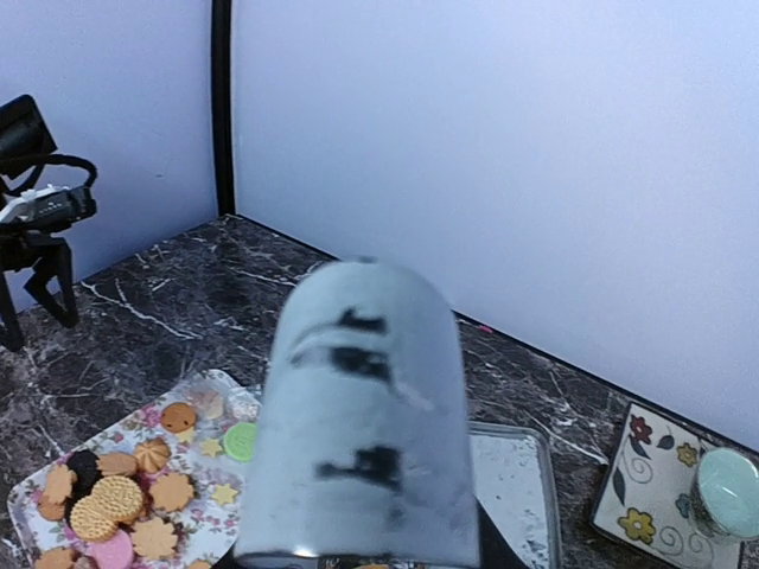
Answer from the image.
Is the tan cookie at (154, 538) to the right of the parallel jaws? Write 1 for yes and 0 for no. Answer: 0
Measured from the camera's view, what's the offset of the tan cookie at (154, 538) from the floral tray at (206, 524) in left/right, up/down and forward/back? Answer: 3.8 cm left; 0.2 cm down; 3.4 cm back.
